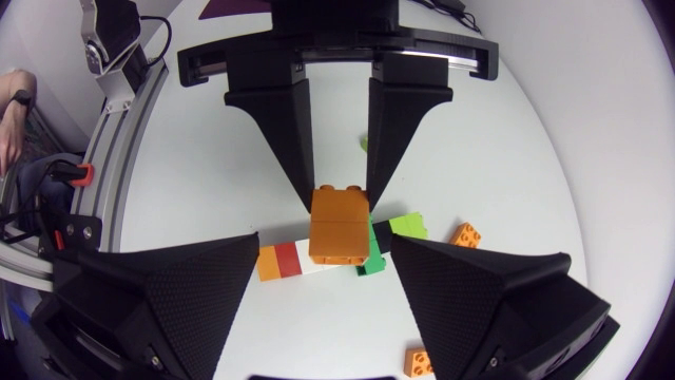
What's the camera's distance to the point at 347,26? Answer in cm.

Close to 7.7 centimeters.

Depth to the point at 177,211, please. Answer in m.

The camera is 0.233 meters from the point at 177,211.

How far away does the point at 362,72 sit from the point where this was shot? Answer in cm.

Close to 37.5 centimeters.

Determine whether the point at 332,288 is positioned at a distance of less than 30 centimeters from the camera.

Yes

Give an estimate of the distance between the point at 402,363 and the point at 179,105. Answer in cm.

About 44.4 centimeters.

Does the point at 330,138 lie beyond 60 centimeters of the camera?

No

